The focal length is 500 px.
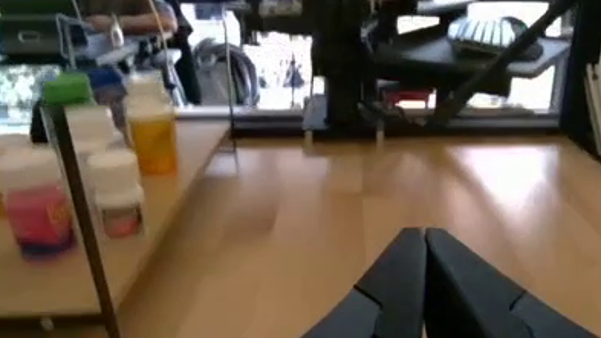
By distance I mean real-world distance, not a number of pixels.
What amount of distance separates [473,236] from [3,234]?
391 millimetres

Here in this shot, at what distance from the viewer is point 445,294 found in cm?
7.8

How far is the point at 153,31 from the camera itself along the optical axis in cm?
224.0

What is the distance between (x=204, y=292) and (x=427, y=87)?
0.588 meters

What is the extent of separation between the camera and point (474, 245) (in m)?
0.441

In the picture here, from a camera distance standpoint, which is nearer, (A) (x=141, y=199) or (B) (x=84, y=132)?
(A) (x=141, y=199)

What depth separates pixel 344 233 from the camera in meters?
0.473

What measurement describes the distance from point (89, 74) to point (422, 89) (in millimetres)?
530

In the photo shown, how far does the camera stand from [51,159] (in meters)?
0.380

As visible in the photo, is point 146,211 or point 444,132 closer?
point 146,211

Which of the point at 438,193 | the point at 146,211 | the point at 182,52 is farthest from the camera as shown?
the point at 182,52

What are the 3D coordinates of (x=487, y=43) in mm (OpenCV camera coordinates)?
(329, -222, 832)

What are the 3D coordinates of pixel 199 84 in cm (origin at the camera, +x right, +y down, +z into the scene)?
(-53.0, -45.6, 279.4)

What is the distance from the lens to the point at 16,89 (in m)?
2.095

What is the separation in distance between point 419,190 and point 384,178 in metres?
0.050

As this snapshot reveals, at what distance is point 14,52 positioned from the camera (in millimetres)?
1879

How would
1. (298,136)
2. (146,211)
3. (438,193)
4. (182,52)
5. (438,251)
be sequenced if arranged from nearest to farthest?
1. (438,251)
2. (146,211)
3. (438,193)
4. (298,136)
5. (182,52)

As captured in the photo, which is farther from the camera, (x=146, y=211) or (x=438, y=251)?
(x=146, y=211)

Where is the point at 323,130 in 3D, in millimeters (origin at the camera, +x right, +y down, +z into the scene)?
(36, -55, 720)

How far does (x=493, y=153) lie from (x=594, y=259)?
10.13 inches

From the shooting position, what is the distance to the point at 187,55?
8.601 ft

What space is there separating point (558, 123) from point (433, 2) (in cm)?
55.2

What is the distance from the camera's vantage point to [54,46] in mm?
1849
